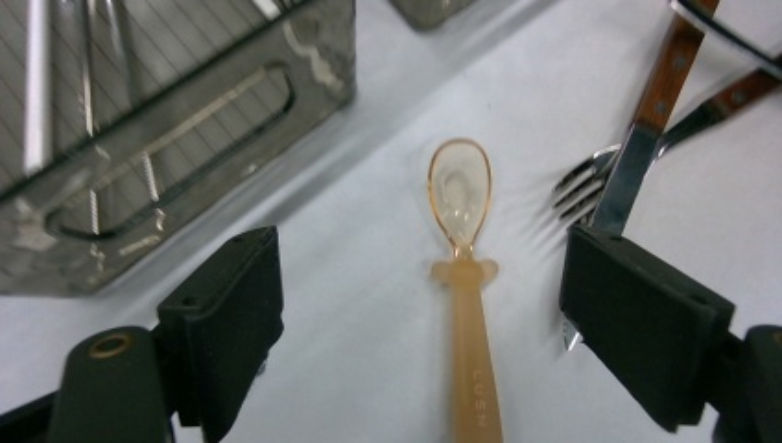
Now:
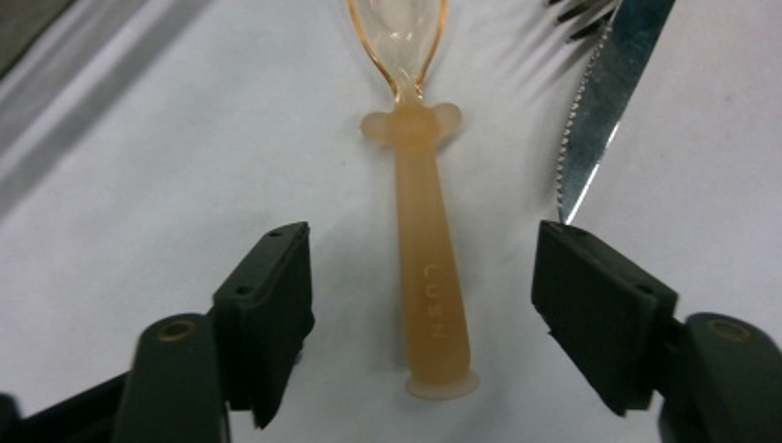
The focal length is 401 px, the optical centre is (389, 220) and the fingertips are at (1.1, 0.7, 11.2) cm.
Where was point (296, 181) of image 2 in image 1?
[379, 302]
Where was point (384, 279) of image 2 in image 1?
[438, 379]
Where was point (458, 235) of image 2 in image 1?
[494, 349]
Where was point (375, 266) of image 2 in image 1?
[431, 368]
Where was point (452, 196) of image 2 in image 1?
[490, 321]
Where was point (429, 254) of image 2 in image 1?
[476, 362]
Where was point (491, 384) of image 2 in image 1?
out of view
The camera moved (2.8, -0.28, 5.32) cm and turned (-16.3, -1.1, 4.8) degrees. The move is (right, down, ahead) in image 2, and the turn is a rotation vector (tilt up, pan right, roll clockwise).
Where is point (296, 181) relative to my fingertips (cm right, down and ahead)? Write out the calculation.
Match in image 1: (379, 302)
Lens distortion: small
Corrected for the turn = (379, 302) rotated by (16.3, 1.1, -4.8) degrees = (389, 187)
Disparity in x = 389 - 296 = 93 px
Pixels from centre = 389 - 389 = 0 px
Depth = (focal length · move right - pixels from centre · move ahead) / disparity = (401 · 2.8 - 0 · 5.32) / 93 = (1122.8 - 0) / 93 = 1122.8 / 93 = 12.1 cm
Right of the camera = (x - centre x) · depth / focal length = (296 - 389) · 12.1 / 401 = -2.8 cm
Down from the camera = (y - centre y) · depth / focal length = (181 - 220) · 12.1 / 401 = -1.2 cm
Offset = (right, down, depth) - fingertips = (-2.8, -1.2, 12.1) - (1.1, 0.7, 11.2) = (-3.9, -1.9, 0.9) cm
Would closing now pinch that exact spot? maybe
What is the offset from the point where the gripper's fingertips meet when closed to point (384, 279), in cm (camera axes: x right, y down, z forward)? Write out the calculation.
Match in image 1: (438, 379)
Lens distortion: small
Corrected for the turn = (438, 379) rotated by (16.3, 1.1, -4.8) degrees = (450, 253)
Disparity in x = 450 - 384 = 66 px
Pixels from centre = 450 - 389 = 61 px
Depth = (focal length · move right - pixels from centre · move ahead) / disparity = (401 · 2.8 - 61 · 5.32) / 66 = (1122.8 - 324.52) / 66 = 798.28 / 66 = 12.1 cm
Right of the camera = (x - centre x) · depth / focal length = (384 - 389) · 12.1 / 401 = -0.2 cm
Down from the camera = (y - centre y) · depth / focal length = (279 - 220) · 12.1 / 401 = 1.8 cm
Offset = (right, down, depth) - fingertips = (-0.2, 1.8, 12.1) - (1.1, 0.7, 11.2) = (-1.3, 1.1, 0.9) cm
Would closing now pinch that exact spot? maybe
